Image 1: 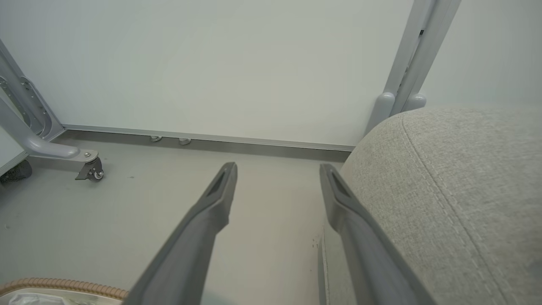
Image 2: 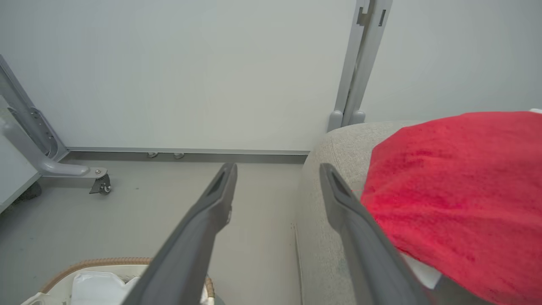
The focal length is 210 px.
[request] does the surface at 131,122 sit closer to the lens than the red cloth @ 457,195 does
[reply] No
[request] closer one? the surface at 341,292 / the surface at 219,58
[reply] The surface at 341,292
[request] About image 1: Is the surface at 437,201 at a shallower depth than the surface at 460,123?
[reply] Yes
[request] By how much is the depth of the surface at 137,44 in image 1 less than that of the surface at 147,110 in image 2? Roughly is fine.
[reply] 20 cm
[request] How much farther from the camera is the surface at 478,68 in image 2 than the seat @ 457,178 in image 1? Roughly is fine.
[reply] 42 cm
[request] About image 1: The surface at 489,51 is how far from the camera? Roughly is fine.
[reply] 40 cm
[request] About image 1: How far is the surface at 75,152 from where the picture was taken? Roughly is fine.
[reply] 58 cm
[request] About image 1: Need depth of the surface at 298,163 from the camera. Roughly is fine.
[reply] 67 cm
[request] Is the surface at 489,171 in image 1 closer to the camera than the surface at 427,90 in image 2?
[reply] Yes
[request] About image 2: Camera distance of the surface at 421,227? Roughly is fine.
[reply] 14 cm
